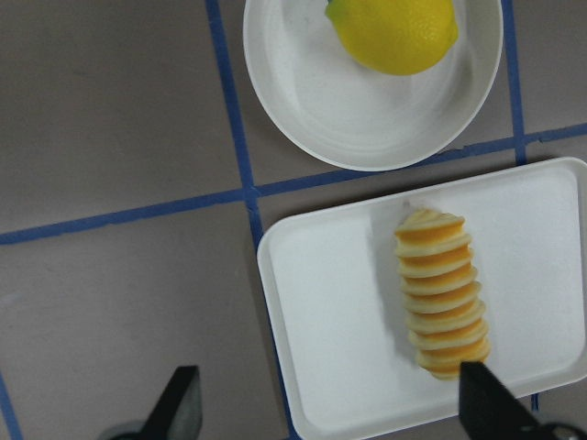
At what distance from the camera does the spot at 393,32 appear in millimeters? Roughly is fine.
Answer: 286
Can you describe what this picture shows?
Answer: A round white dish with a shiny yellow item in it sits near the top, partly cut off by the edge of the photo. Below it is a white rectangular tray holding a ridged, pale yellow and orange item. Dark gripper fingers show at the bottom of the view.
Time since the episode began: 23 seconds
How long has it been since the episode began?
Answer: It has been 23 seconds since the episode began.
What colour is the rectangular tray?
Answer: The rectangular tray is white.
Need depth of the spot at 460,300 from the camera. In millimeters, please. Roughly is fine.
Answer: 342
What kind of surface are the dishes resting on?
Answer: They are resting on a flat grey-brown surface marked with crossing blue lines.
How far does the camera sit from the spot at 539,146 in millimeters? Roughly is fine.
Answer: 374
